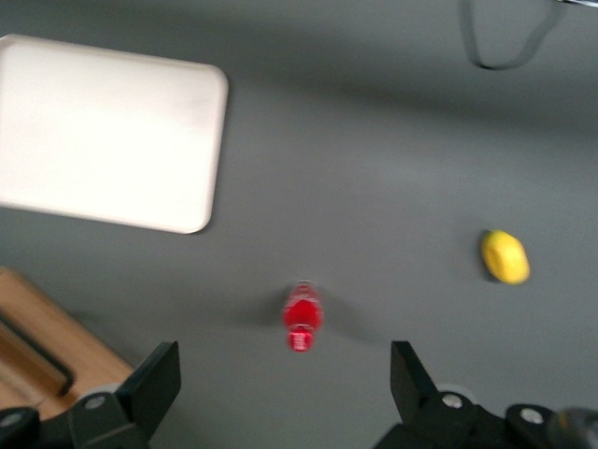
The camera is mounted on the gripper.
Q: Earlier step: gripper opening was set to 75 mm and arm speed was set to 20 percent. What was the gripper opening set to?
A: 75 mm
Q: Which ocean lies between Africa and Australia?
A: The Indian Ocean lies between Africa and Australia.
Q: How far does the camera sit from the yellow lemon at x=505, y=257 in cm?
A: 54.9
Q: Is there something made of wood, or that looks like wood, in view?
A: Yes, there is a wooden-looking item at the lower left.
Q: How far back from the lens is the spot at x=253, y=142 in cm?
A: 58.4
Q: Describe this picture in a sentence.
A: Black gripper parts reach in over a grey surface with a pale tray, a small red bottle-shaped item, a yellow object and part of a wooden item on it.
